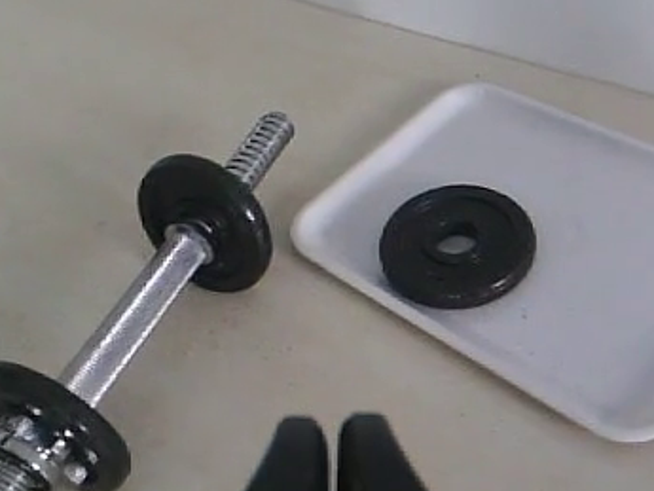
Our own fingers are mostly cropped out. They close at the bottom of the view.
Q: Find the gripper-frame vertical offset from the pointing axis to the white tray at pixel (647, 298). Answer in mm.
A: 145 mm down.
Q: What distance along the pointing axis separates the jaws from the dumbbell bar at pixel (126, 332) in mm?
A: 344 mm.
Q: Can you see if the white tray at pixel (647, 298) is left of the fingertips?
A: No.
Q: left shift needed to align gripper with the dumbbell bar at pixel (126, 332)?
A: Yes.
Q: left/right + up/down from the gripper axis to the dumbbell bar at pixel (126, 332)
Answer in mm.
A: 109 mm left, 152 mm down.
